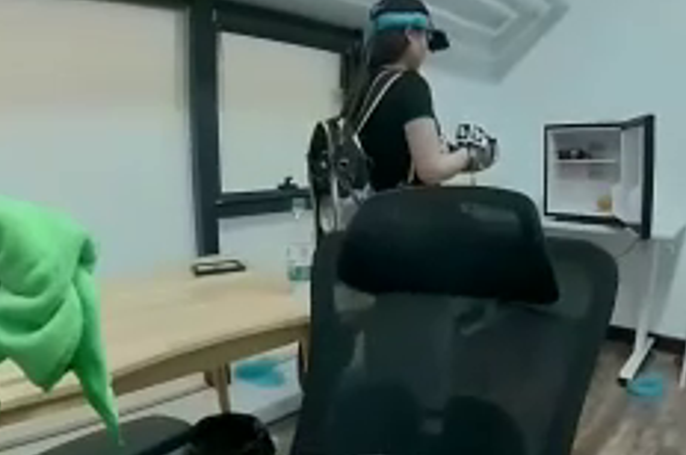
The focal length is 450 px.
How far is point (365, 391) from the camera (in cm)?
71.8
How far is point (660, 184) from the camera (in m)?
2.181
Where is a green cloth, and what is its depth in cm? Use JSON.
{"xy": [36, 320], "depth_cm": 20.9}
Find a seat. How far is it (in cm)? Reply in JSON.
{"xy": [456, 326], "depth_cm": 69.9}
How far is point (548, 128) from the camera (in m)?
2.161
